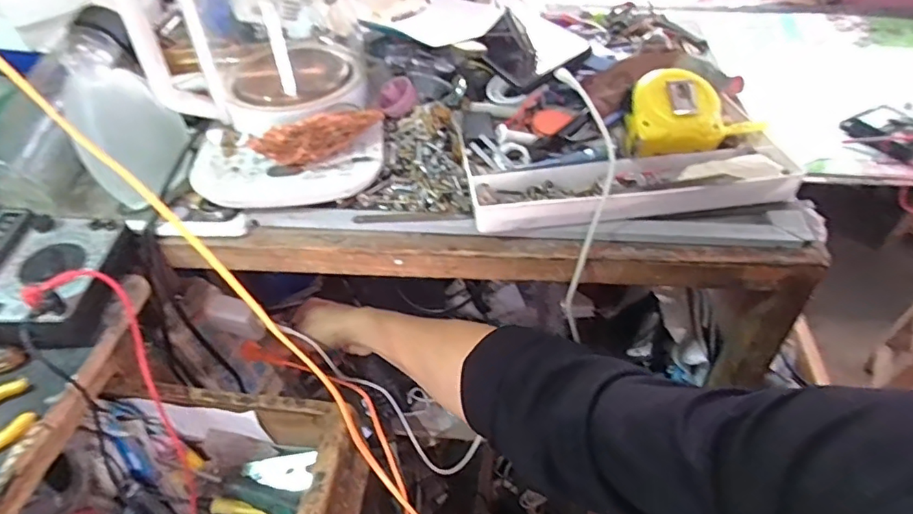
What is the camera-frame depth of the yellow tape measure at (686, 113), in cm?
48.0
